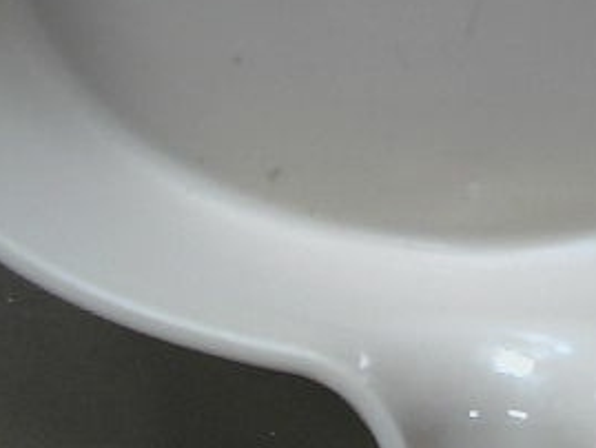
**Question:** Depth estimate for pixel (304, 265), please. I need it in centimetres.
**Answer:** 18.4

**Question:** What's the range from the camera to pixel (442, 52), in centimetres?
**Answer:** 19.1

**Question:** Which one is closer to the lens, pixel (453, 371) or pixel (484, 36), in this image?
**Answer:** pixel (453, 371)

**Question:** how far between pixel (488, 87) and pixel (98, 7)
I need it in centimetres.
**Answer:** 7.5

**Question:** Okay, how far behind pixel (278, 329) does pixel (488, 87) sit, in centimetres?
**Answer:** 3.0

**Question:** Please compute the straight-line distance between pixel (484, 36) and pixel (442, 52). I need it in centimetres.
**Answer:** 0.9

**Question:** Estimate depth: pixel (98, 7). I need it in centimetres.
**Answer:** 19.7

